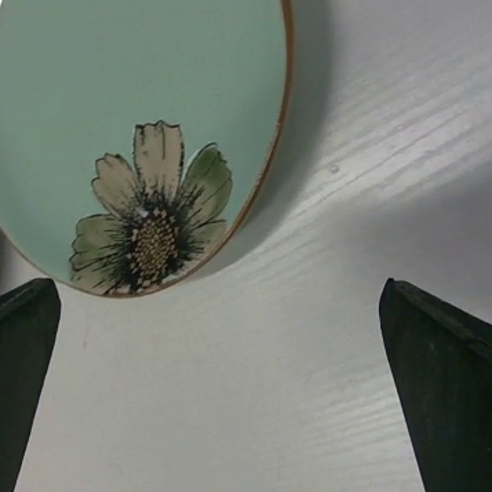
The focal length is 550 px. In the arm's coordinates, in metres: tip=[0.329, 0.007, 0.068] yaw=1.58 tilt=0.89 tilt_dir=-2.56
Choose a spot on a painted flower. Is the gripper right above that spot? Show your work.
Painted flower: at (160, 225)
Where the gripper would land: (316, 249)
Offset right in the picture ~ -0.068 m
Offset up in the picture ~ 0.005 m
Picture right, in the arm's axes = (cos(yaw), sin(yaw)) = (cos(1.58), sin(1.58)) = (-0.009, 1.000)
Picture up, in the arm's axes = (-sin(yaw), cos(yaw)) = (-1.000, -0.009)
Move = offset right * picture right + offset up * picture up = -0.068 * (-0.009, 1.000) + 0.005 * (-1.000, -0.009) = (-0.004, -0.068) m
Goal = tip + move = (0.329, 0.007) + (-0.004, -0.068) = (0.325, -0.061) m
Length of the move = sqrt((-0.004)**2 + (-0.068)**2) = 0.068 m
Lined up (within 0.02 m)? 0.068 >= 0.02, so no
